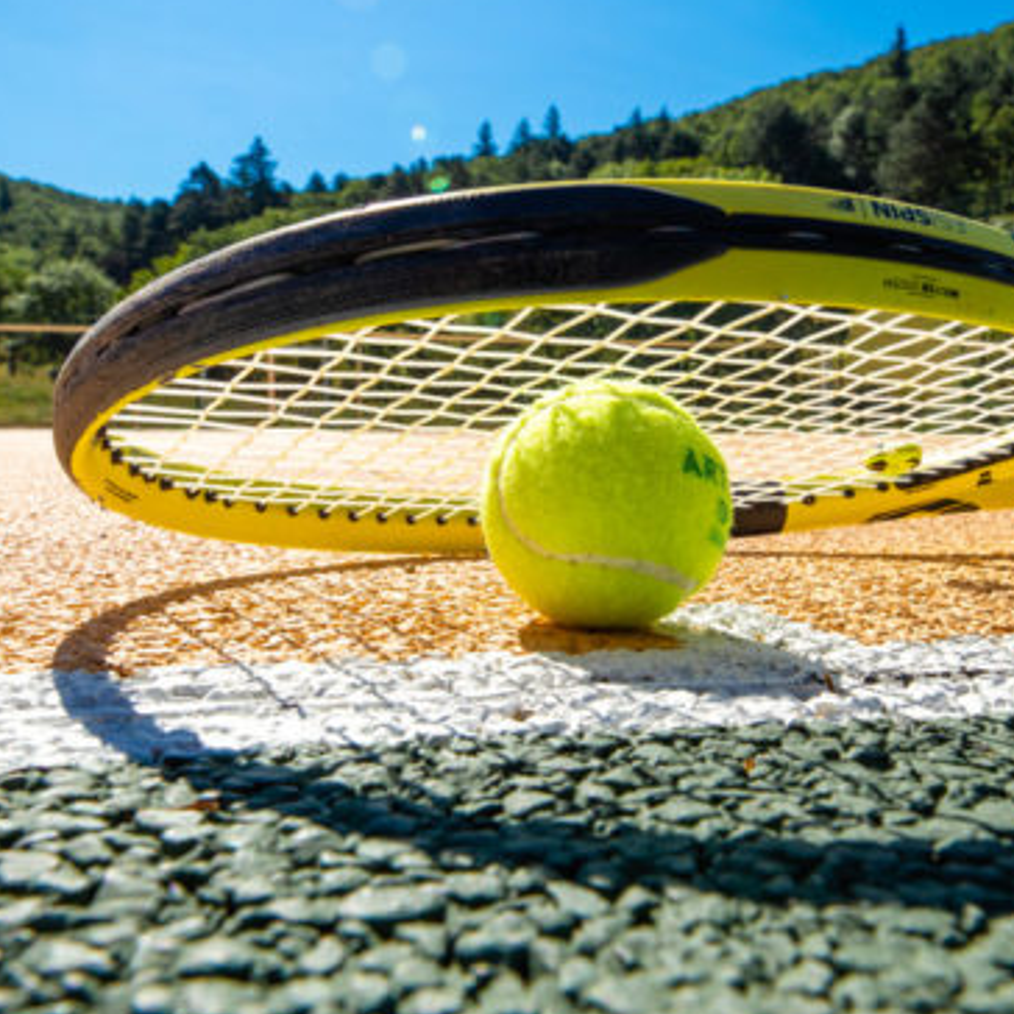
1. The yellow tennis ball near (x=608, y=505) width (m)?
0.074 m
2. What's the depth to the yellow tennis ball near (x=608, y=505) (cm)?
42.8 cm
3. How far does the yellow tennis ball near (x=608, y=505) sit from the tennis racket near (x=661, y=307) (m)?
0.088 m
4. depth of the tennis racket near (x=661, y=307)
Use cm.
48.2 cm
